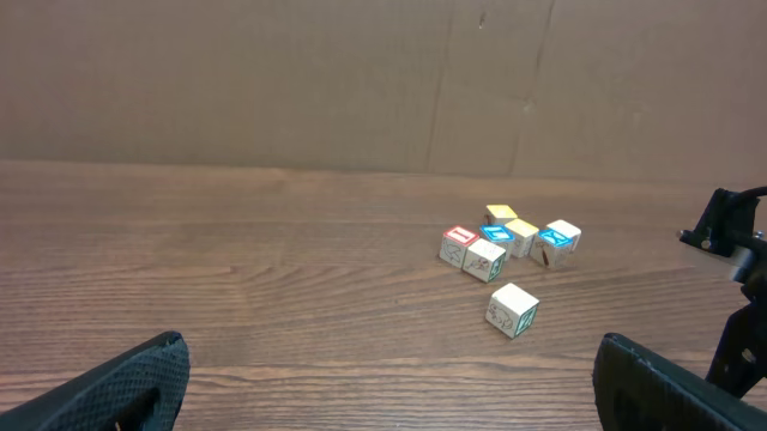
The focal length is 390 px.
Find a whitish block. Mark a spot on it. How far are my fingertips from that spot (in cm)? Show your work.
Where the fingertips would meet: at (380, 354), depth ≈ 9.5 cm
Whitish block: at (512, 309), depth ≈ 32.7 cm
Forward = object depth - fingertip depth = 32.7 - 9.5 = 23.2 cm
Right of the fingertips ≈ 10.8 cm
Down from the fingertips ≈ 4.4 cm
Straight-line distance = sqrt(forward^2 + right^2 + down^2) = sqrt(23.2^2 + 10.8^2 + 4.4^2) = 26.0 cm
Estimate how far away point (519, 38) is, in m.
0.56
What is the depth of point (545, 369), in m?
0.31
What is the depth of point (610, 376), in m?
0.08
